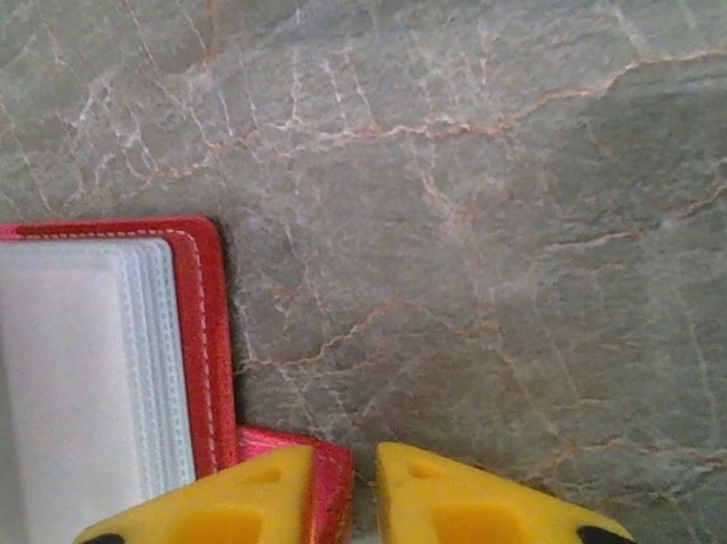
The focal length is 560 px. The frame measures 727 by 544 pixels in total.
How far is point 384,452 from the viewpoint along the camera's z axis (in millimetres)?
86

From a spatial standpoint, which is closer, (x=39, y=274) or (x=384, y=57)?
(x=384, y=57)

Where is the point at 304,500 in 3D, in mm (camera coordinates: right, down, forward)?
(-8, 31, 77)

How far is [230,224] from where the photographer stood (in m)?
0.10

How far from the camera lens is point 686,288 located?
7.4cm

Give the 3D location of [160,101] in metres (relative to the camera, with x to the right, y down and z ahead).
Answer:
(-0.039, -0.033, 0.105)

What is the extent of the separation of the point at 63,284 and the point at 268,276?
0.04 metres

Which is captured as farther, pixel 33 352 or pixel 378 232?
pixel 33 352

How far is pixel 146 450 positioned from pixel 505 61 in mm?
93

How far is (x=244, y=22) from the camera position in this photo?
0.10 metres

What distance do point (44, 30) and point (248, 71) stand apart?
0.180 ft

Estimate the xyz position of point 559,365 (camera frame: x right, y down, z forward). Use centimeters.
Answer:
(2.8, 1.4, 8.2)

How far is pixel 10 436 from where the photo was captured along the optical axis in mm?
124

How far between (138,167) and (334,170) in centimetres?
4.4

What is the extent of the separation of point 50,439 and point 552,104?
0.12m

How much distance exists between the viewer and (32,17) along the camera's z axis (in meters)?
0.12

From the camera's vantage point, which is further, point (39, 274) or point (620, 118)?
point (39, 274)

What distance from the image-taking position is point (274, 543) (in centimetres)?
6.3

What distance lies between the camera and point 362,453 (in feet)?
0.32

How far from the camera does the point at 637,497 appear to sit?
81 mm

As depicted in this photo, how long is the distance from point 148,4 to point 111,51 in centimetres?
1.3
